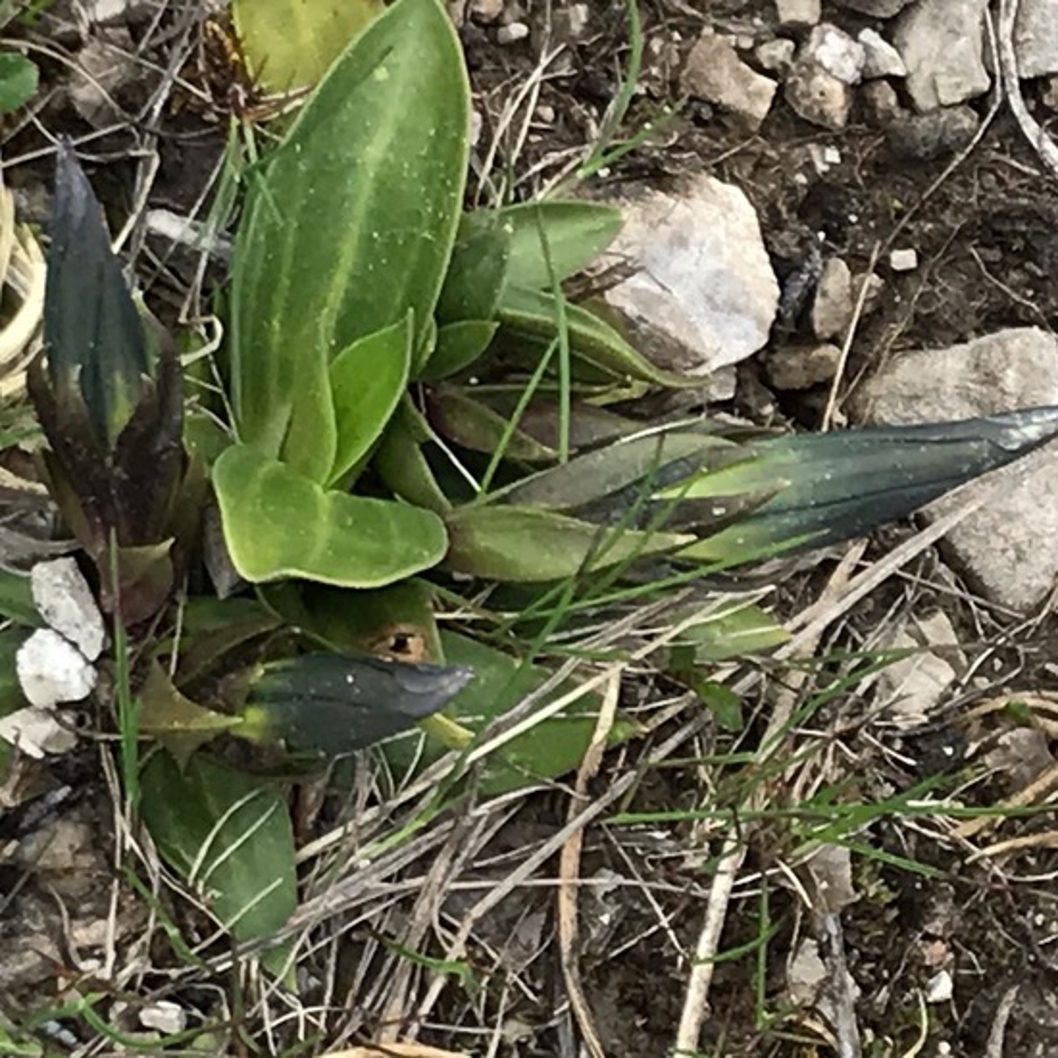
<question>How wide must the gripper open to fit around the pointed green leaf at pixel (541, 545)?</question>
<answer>0.3 inches</answer>
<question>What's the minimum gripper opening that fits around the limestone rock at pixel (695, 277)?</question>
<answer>0.9 inches</answer>
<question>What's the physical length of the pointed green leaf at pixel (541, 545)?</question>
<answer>1.0 inches</answer>
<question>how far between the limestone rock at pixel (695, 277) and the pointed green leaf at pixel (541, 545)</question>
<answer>1.9 inches</answer>
